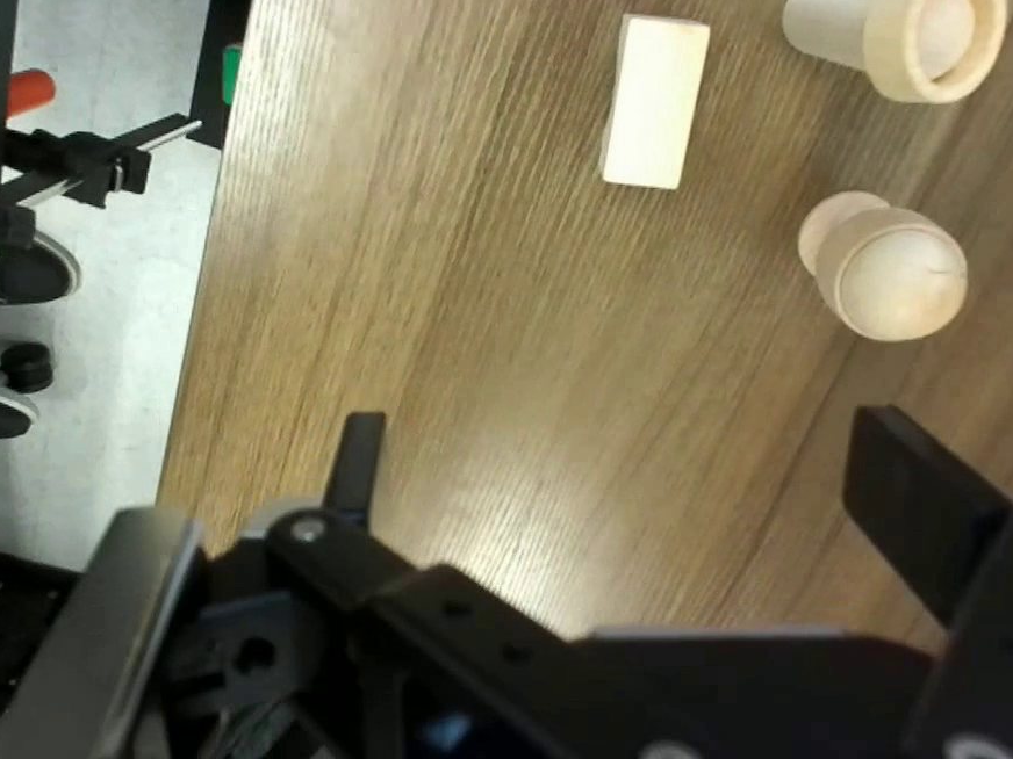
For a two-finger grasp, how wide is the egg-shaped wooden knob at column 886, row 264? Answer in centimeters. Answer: 4.5 centimeters
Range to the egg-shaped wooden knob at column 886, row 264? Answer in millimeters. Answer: 298 millimeters
